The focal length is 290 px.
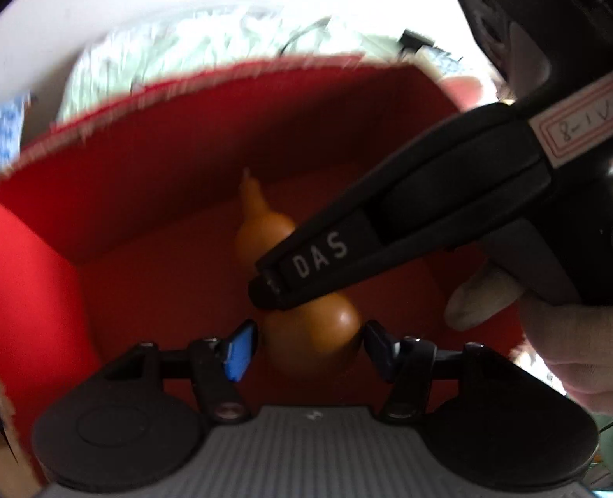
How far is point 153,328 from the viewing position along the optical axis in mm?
169

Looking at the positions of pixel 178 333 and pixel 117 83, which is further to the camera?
pixel 117 83

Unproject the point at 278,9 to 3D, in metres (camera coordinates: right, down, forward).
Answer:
(-0.059, -0.457, 0.412)

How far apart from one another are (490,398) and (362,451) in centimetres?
3.8

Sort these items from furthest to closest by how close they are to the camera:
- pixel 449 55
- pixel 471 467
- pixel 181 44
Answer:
pixel 449 55 → pixel 181 44 → pixel 471 467

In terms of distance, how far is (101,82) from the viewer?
27.8cm

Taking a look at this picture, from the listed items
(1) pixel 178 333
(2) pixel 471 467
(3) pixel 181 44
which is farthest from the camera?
(3) pixel 181 44

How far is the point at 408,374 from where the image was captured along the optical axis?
7.6 centimetres

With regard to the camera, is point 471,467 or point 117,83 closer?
point 471,467

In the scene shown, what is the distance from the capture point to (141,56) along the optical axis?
310 millimetres

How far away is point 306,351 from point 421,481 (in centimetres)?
8.1

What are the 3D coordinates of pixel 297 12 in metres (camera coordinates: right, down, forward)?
(-0.021, -0.454, 0.418)

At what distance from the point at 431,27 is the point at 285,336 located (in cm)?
84.4

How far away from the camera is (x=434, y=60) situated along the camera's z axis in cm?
42.2

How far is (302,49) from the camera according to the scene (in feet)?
1.26

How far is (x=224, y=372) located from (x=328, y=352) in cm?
4.8

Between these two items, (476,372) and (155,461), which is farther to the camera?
(476,372)

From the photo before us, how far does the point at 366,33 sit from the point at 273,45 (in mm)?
218

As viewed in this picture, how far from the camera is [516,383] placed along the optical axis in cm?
5.9

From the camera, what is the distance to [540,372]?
0.27 meters

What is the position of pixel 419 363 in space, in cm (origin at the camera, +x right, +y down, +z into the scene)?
(3.6, 3.7, 8.3)

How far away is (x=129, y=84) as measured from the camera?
285 mm
